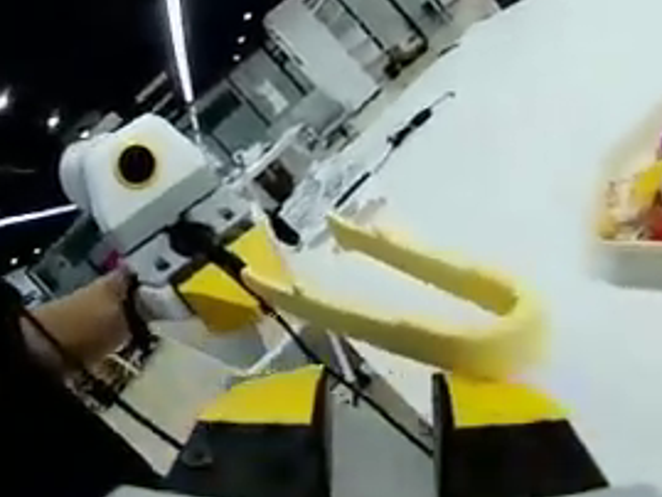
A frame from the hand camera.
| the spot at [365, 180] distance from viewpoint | 48 inches. |
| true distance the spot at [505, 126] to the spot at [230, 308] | 26 inches. |
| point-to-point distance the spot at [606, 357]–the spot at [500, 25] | 56 inches. |
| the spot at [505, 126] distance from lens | 31 inches. |
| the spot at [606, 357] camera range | 12 inches. |
